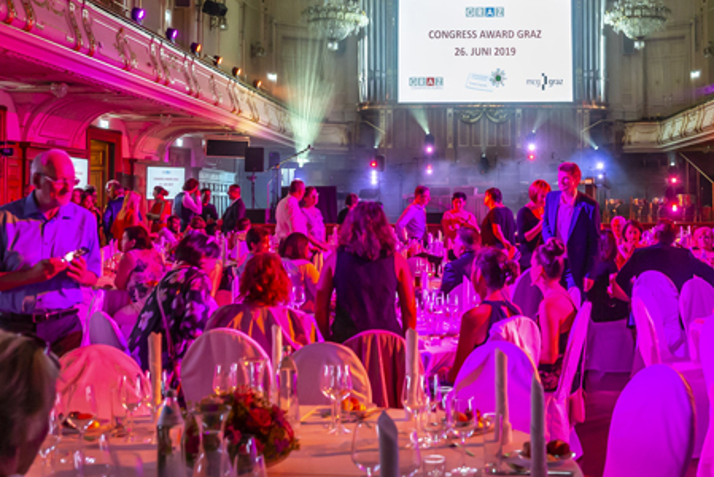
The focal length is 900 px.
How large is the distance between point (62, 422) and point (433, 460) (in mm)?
1261

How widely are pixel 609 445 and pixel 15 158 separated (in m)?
10.6

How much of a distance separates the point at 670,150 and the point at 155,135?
11073mm

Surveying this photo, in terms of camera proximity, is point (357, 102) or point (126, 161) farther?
point (357, 102)

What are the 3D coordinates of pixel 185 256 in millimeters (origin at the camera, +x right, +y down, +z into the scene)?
(-706, 70, 3914)

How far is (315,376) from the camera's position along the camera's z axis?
3.67m

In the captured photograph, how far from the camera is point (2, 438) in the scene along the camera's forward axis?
150cm

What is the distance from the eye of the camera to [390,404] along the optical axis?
434 cm

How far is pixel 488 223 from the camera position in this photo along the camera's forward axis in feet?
24.1

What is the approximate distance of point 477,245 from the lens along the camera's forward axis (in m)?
5.89

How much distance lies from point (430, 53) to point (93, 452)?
60.3ft

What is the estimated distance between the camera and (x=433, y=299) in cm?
563

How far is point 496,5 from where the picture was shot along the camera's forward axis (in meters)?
19.7

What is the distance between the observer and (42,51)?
9.29m

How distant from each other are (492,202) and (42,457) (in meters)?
6.06

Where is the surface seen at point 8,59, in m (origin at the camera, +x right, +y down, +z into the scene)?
(-3.42, -1.79, 9.34)

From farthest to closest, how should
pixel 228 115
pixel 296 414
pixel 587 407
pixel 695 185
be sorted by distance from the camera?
pixel 695 185 > pixel 228 115 > pixel 587 407 > pixel 296 414

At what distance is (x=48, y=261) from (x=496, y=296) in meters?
2.16

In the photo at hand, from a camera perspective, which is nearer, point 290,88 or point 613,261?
point 613,261

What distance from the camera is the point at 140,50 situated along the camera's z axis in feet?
39.5

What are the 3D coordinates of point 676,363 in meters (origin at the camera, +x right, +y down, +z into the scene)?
(1.91, 0.75, 5.27)

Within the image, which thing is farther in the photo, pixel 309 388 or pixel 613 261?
pixel 613 261

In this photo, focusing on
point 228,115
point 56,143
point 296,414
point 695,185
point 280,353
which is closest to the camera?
point 296,414
